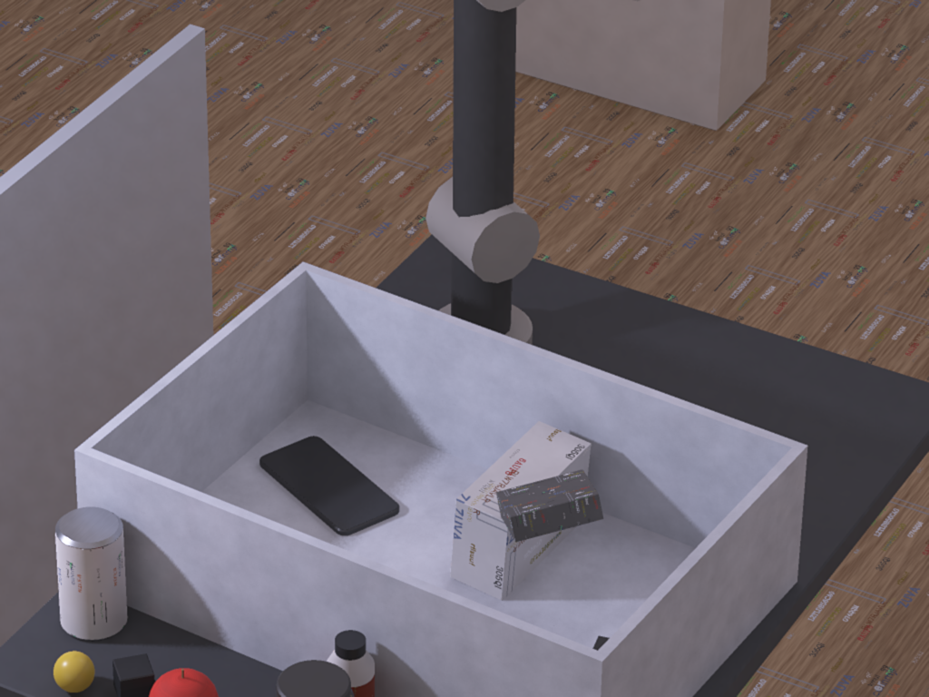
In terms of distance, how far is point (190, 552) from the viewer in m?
3.827

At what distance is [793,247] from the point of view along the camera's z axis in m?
5.655

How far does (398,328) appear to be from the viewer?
408.2 centimetres

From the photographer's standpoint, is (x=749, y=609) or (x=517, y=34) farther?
(x=517, y=34)

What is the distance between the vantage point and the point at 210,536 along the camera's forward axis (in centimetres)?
380.0

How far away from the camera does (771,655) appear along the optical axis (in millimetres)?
4889

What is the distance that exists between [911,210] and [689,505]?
1848mm

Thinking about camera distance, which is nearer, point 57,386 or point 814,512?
point 814,512

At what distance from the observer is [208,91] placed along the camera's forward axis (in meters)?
5.992

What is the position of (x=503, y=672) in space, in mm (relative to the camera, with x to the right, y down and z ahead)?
(36, 302, 3667)

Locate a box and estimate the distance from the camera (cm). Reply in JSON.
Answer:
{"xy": [549, 505], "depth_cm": 380.6}

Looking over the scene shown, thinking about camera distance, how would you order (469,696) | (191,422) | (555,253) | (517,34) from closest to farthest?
(469,696), (191,422), (555,253), (517,34)

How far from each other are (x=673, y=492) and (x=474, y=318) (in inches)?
14.42

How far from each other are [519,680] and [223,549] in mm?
336

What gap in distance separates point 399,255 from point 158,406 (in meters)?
1.711

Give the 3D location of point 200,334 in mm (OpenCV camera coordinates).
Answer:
(-319, -17, 4751)

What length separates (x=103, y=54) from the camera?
6078 millimetres

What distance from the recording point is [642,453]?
13.054ft
